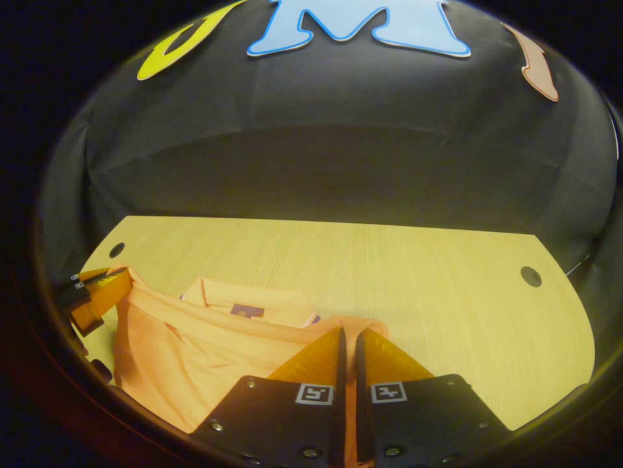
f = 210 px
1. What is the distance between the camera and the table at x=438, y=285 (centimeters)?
22.6 centimeters
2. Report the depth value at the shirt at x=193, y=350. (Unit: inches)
6.7 inches
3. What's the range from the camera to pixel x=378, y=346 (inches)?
4.1 inches
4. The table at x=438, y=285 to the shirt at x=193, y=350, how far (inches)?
12.5 inches
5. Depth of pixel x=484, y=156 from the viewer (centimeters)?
23.7 centimeters
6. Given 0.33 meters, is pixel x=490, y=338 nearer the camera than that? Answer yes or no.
Yes
